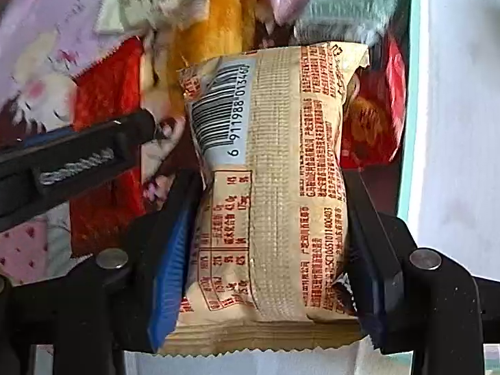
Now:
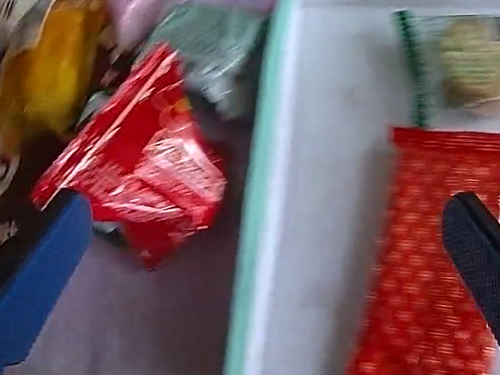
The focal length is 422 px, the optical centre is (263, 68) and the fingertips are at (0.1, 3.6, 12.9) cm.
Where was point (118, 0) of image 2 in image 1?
out of view
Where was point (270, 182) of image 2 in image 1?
[419, 120]
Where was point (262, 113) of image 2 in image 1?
[411, 65]
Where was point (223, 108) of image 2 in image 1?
[375, 61]
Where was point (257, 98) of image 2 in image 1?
[408, 52]
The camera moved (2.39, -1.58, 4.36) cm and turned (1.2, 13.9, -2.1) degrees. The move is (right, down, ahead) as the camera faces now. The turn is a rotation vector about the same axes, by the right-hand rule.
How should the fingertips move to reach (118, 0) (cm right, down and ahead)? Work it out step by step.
Match in image 1: out of view, so can't triangulate
Estimated depth ≈ 23.8 cm
Right of the camera ≈ -8.6 cm
Down from the camera ≈ -4.1 cm
Offset = (right, down, depth) - fingertips = (-8.6, -4.1, 23.8) - (0.1, 3.6, 12.9) = (-8.7, -7.7, 10.9) cm
Between the fingers? no
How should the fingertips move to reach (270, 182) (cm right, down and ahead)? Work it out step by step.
Match in image 1: (419, 120)
Lens distortion: small
Without the rotation = (419, 120) rotated by (-1.2, -13.9, 2.1) degrees = (309, 129)
Parallax in y = 129 - 182 = -53 px
Pixels from centre = 129 - 68 = 61 px
Depth = (focal length * move down - pixels from centre * move ahead) / parallax = (422 * (-1.58) - 61 * 4.36) / (-53) = (-666.76 - 265.96) / (-53) = -932.72 / (-53) = 17.6 cm
Right of the camera = (x - centre x) * depth / focal length = (270 - 263) * 17.6 / 422 = 0.3 cm
Down from the camera = (y - centre y) * depth / focal length = (182 - 68) * 17.6 / 422 = 4.8 cm
Offset = (right, down, depth) - fingertips = (0.3, 4.8, 17.6) - (0.1, 3.6, 12.9) = (0.2, 1.2, 4.7) cm
Between the fingers? no
